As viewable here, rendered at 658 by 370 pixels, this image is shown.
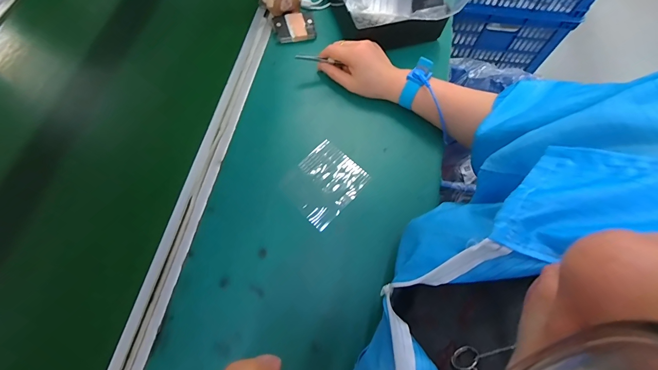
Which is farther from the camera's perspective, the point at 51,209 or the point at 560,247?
the point at 51,209

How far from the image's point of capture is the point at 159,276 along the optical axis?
0.39m

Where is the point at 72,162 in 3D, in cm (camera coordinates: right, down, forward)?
(-75.5, -6.6, 97.5)

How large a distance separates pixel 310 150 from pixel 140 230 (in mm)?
812

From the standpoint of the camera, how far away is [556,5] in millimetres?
1025

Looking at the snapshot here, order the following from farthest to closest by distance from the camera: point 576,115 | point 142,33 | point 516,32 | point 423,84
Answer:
point 516,32
point 142,33
point 423,84
point 576,115

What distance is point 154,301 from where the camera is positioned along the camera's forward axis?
380mm

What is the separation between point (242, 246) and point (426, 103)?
313mm

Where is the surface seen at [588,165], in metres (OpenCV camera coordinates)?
(0.158, -0.012, 0.201)

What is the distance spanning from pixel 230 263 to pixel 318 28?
40.2cm

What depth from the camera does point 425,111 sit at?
47.0cm

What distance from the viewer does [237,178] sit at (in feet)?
1.48

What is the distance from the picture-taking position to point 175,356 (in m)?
0.35

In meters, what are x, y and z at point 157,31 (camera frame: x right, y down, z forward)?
(-0.318, -0.285, 0.614)

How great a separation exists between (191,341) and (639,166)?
413mm

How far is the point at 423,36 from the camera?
55.5 centimetres

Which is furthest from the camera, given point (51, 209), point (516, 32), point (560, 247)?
point (516, 32)

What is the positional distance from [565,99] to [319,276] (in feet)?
1.05

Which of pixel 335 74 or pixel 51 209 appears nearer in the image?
pixel 335 74

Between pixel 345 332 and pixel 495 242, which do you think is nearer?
pixel 495 242

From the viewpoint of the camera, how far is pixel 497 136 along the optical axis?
1.092 feet

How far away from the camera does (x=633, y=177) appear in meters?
0.18

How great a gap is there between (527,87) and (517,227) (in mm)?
270
